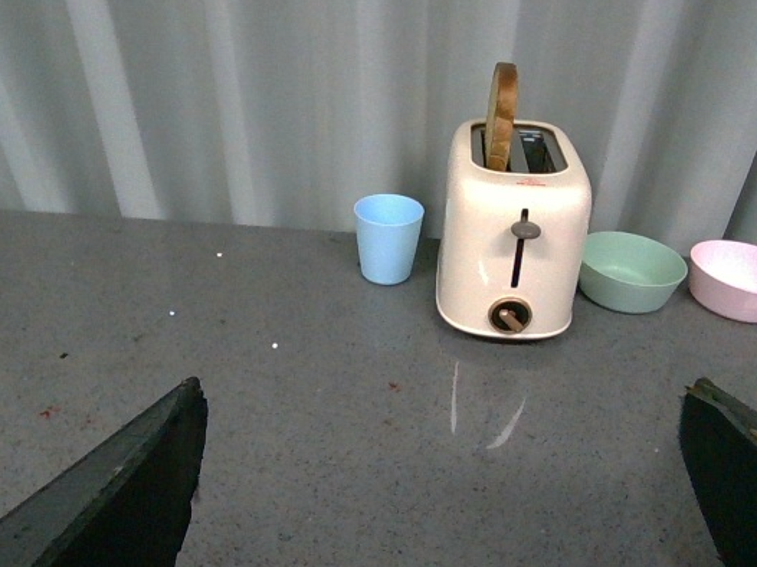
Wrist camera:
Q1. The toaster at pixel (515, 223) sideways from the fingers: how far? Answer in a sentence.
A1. The off-center distance of the toaster at pixel (515, 223) from the gripper centerline is 97 millimetres right.

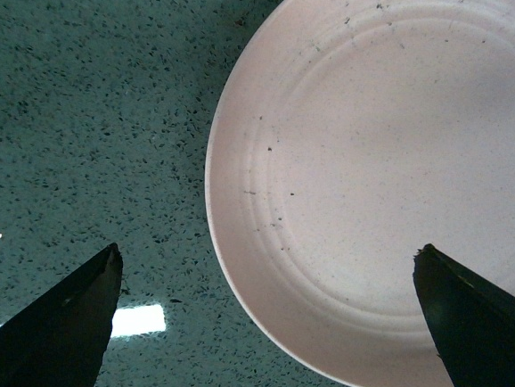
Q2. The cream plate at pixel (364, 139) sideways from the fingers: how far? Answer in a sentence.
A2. The off-center distance of the cream plate at pixel (364, 139) from the gripper centerline is 59 millimetres right.

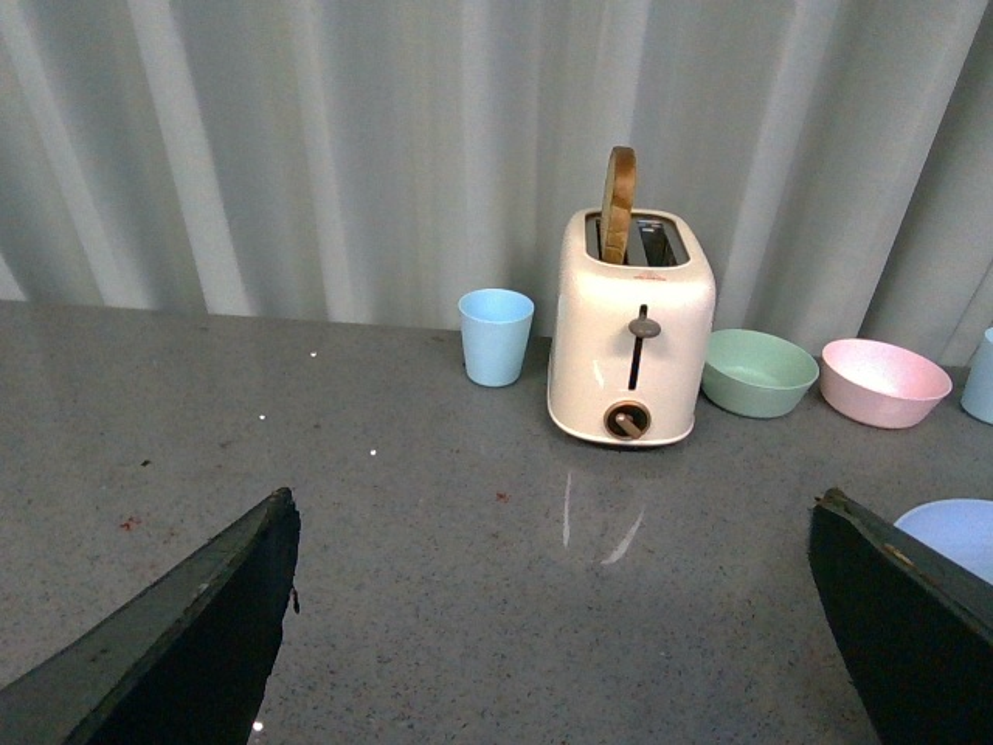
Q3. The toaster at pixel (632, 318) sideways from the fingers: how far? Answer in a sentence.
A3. The off-center distance of the toaster at pixel (632, 318) from the gripper centerline is 99 millimetres right.

